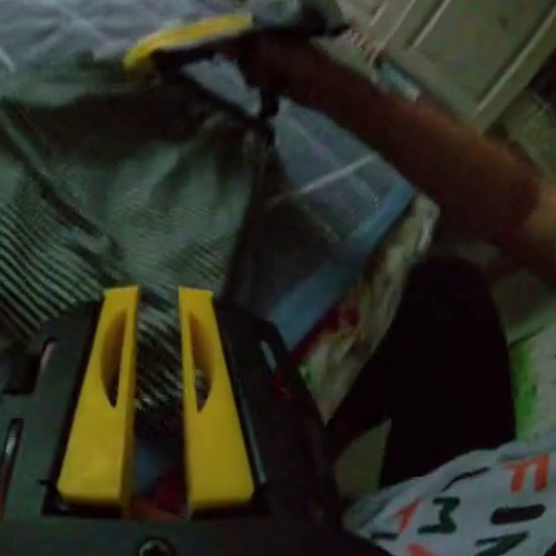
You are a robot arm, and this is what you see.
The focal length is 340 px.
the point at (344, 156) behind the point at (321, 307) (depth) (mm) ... 336
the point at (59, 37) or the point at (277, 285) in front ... point at (277, 285)
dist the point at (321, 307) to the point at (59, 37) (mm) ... 682
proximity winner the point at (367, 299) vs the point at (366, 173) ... point at (367, 299)
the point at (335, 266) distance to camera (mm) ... 483
